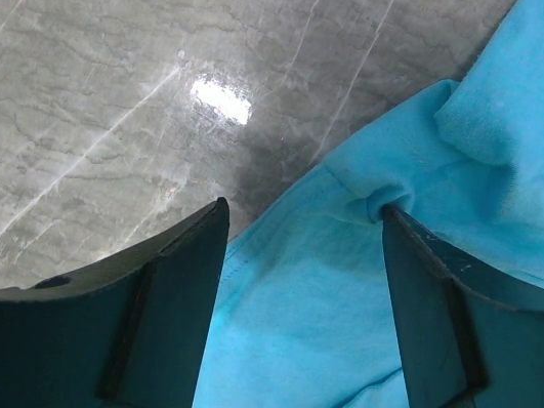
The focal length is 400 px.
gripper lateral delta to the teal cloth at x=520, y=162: Right 7 centimeters.
